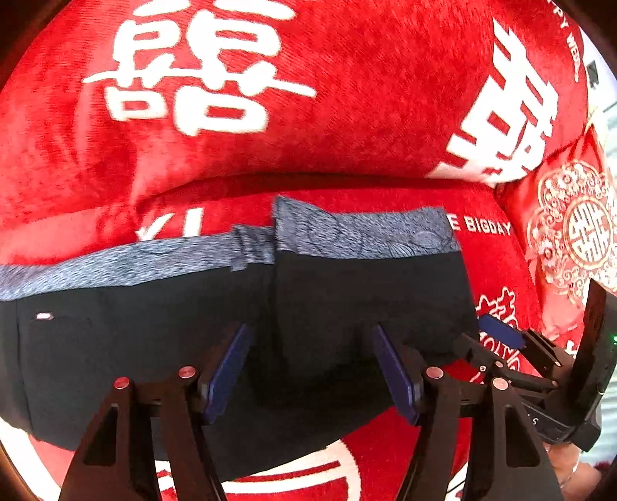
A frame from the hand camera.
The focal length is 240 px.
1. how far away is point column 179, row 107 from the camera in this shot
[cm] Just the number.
13.3
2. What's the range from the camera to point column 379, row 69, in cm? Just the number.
14.2
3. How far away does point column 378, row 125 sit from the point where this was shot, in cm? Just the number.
18.9
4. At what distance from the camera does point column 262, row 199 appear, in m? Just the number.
0.230
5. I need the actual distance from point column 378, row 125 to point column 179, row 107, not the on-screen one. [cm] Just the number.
17.4
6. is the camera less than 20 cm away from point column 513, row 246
No
